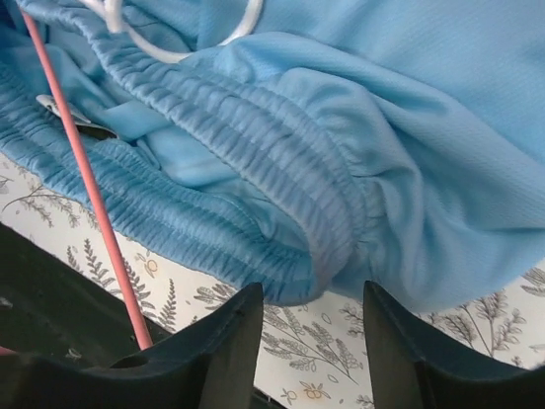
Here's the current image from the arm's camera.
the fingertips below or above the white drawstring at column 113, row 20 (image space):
below
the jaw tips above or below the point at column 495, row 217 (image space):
below
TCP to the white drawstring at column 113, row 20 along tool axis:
7.3 centimeters
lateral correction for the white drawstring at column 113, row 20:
7.5 centimeters left
